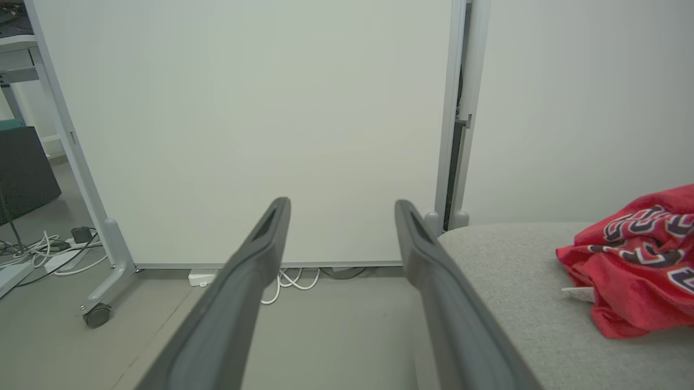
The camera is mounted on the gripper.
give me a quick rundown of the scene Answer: An indoor room with a grey floor and large white panels, one on a frame with a caster, filling most of the view. A crumpled red item with dark and white lettering sits on a light grey upholstered surface at right, and cables lie on the floor at left and beneath the panel. Two grey gripper fingers reach in from the bottom and aren't holding anything.
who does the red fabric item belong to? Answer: I can't tell who owns it from the photo.
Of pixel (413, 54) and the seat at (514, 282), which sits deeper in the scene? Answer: pixel (413, 54)
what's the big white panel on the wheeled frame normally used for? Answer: It looks like a mobile whiteboard, normally used for writing and drawing with markers or for dividing up a space.
